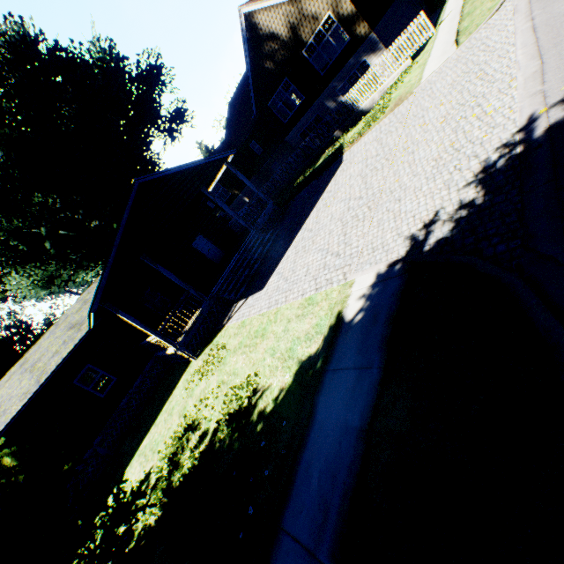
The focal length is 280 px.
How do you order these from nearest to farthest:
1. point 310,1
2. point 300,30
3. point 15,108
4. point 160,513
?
point 160,513 < point 310,1 < point 300,30 < point 15,108

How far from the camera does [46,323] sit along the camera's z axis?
157 ft

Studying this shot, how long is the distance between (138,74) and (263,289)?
34.1 meters

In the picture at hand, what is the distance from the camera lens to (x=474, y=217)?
14.5ft

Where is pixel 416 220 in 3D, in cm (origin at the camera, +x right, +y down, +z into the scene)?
(265, -121, 556)

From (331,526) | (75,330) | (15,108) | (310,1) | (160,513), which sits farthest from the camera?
(15,108)

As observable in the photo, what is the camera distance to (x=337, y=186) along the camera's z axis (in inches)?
467

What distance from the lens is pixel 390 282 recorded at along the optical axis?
16.2 ft

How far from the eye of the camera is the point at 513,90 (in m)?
5.75

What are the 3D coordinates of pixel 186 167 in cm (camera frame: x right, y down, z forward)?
(-478, -570, 1409)

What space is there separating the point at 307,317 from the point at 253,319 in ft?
11.5

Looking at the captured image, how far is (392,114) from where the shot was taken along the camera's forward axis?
39.4 ft

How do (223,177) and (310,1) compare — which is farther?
(223,177)

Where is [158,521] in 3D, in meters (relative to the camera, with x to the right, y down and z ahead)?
(-2.75, 5.32, 6.27)

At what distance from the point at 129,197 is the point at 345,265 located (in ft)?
33.2

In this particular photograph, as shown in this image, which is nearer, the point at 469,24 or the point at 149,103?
the point at 469,24

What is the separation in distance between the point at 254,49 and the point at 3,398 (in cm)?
2714

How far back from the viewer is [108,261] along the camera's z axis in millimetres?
11070

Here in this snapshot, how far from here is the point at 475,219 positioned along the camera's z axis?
436 cm

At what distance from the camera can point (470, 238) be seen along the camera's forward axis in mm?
4215

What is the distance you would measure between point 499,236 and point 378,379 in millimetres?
2548

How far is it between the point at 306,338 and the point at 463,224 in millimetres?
3652

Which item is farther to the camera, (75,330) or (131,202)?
(75,330)
